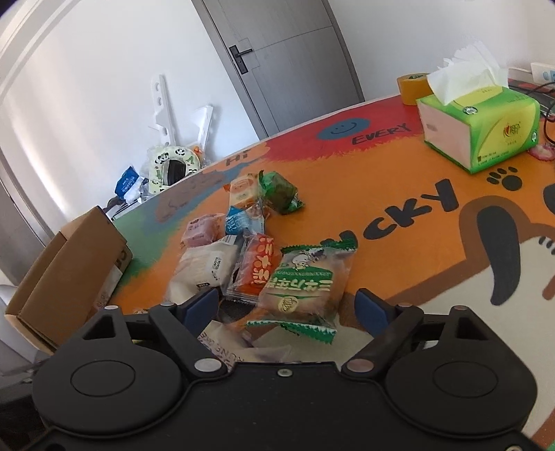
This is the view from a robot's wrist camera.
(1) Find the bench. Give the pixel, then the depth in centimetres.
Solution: (398, 180), 24 centimetres
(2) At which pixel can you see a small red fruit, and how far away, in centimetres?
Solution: I can't tell, because I don't see any small red fruit.
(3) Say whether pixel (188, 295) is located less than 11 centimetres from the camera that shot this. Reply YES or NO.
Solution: NO.
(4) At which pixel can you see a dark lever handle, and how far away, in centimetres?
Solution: (239, 57), 149 centimetres
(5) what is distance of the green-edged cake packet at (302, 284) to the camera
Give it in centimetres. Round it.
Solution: Estimated at 16 centimetres.
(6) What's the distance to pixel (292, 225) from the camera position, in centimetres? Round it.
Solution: That's 25 centimetres.
